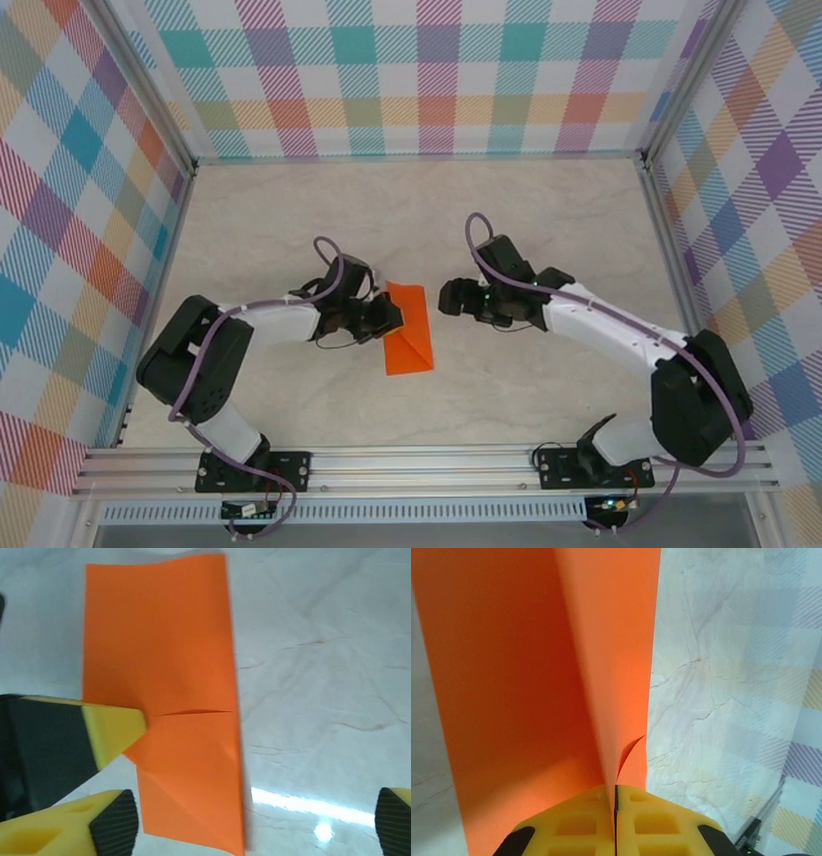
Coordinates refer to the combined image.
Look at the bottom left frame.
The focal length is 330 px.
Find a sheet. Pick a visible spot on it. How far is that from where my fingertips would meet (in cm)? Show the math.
Where the fingertips would meet: pixel (255, 805), depth ≈ 9.3 cm
Sheet: pixel (162, 680), depth ≈ 22.1 cm
Forward = object depth − fingertip depth = 22.1 − 9.3 = 12.8 cm
Right of the fingertips ≈ -6.0 cm
Down from the fingertips ≈ -3.6 cm
Straight-line distance = √(forward² + right² + down²) = √(12.8² + (-6.0)² + (-3.6)²) = 14.6 cm
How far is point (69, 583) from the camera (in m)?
0.268
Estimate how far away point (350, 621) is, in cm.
17.0
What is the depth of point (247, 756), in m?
0.206
